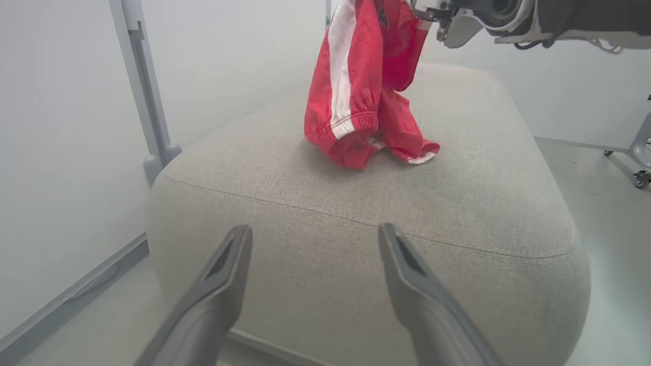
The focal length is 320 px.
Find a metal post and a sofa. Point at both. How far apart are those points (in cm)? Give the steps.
Metal post: pixel (132, 60), depth ≈ 62.4 cm
Sofa: pixel (488, 178), depth ≈ 36.8 cm
Difference in the image plane ≈ 63.4 cm
Depth difference = 62.4 − 36.8 = 25.6 cm
Distance = √(difference in the image plane² + depth difference²) = √(63.4² + 25.6²) = 68.4 cm
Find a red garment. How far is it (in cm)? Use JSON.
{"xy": [359, 92], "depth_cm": 29.3}
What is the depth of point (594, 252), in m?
0.818
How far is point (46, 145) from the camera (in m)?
0.506
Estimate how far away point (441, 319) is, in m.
0.068
